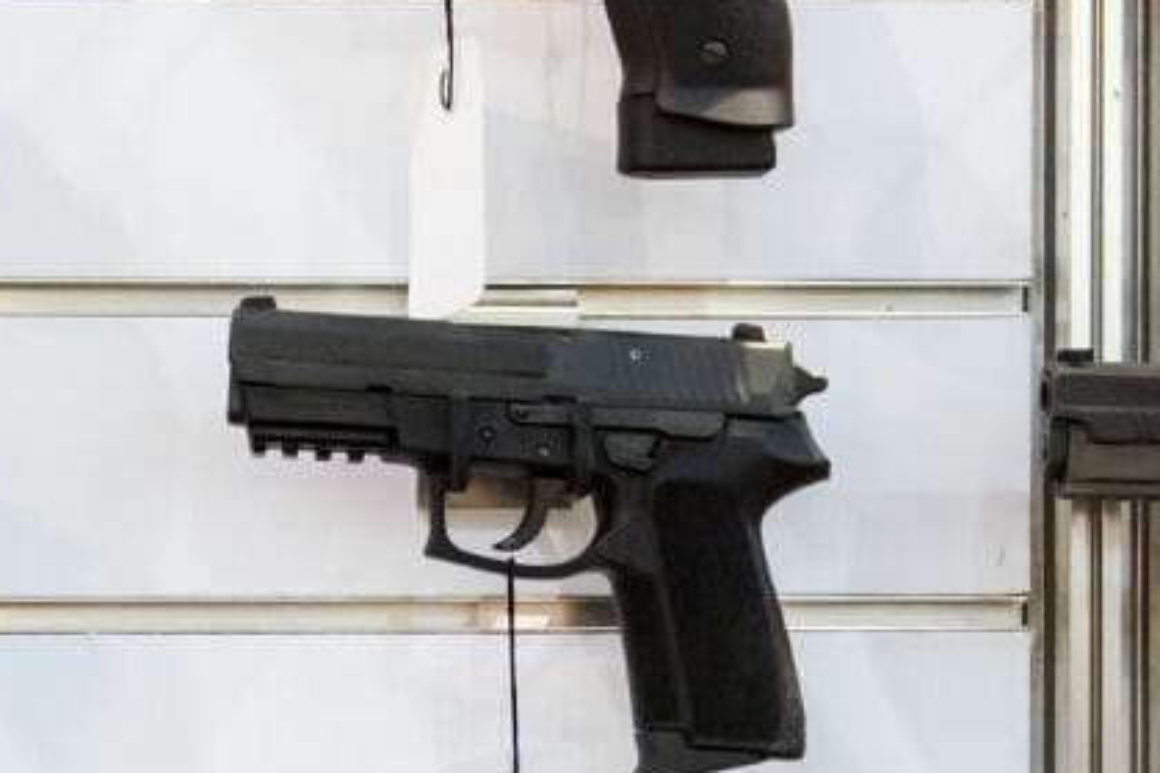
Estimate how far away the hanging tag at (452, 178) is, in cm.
252.3
